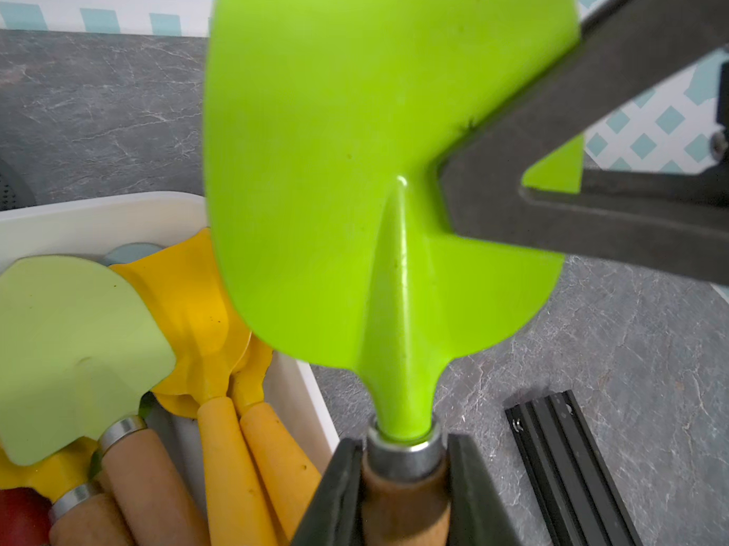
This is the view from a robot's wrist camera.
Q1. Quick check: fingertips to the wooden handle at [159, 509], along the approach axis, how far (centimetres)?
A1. 3.0 centimetres.

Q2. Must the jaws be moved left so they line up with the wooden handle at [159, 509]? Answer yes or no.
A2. Yes.

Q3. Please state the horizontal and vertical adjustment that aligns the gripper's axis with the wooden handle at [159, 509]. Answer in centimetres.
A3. Left by 10.7 centimetres and down by 7.4 centimetres.

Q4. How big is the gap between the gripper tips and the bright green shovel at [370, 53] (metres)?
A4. 0.090 metres.

